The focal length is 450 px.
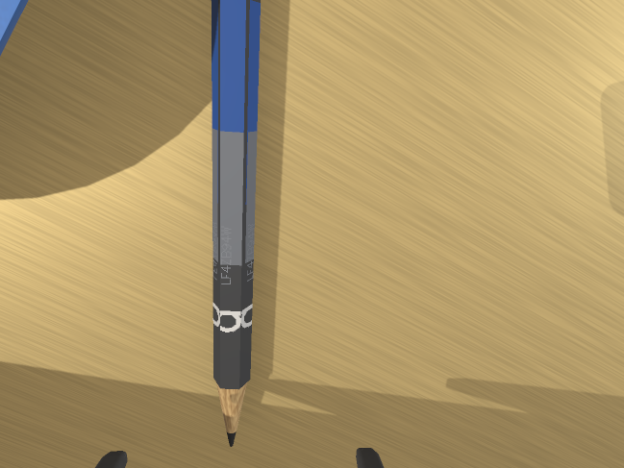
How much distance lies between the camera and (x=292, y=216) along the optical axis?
11.7cm

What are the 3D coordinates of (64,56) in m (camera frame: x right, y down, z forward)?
(-0.057, -0.041, 0.102)

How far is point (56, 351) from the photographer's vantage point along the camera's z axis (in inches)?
5.04

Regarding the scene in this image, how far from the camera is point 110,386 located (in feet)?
0.435

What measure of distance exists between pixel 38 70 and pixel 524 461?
0.598ft

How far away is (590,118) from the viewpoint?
0.368ft

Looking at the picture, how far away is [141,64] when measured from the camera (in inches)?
4.08

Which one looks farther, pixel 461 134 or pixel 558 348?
pixel 558 348

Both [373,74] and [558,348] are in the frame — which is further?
[558,348]

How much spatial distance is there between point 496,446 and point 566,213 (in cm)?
8.0

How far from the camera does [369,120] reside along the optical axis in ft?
0.361

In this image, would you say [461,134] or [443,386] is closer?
[461,134]

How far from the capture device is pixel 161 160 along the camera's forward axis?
0.111 metres

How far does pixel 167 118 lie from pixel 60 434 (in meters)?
0.105

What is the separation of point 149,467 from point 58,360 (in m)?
0.047

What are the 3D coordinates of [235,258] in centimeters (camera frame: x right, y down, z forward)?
(-1.9, 0.6, 11.0)

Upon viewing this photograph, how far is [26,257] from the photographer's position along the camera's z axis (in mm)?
118
